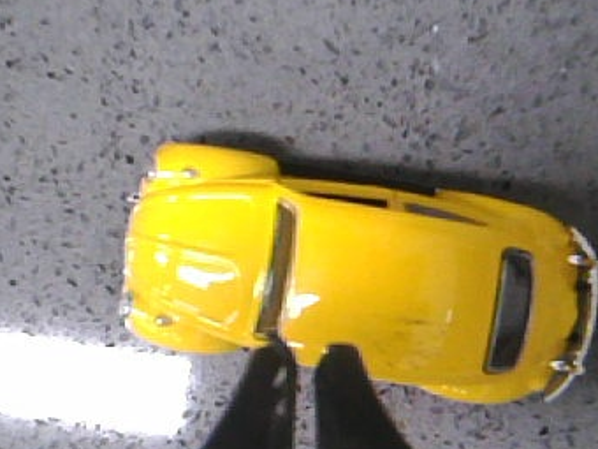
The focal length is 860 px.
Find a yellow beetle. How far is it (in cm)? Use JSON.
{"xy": [461, 293], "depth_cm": 17.8}
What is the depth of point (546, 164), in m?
0.21
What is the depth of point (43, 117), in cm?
21.8
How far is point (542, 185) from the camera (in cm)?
21.5
